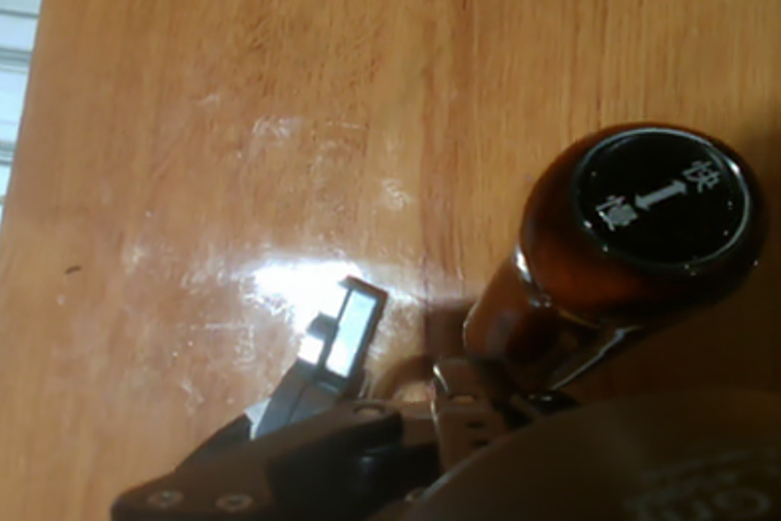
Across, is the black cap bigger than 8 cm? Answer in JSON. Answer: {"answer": false}
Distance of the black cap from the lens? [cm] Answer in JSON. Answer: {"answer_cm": 17.3}
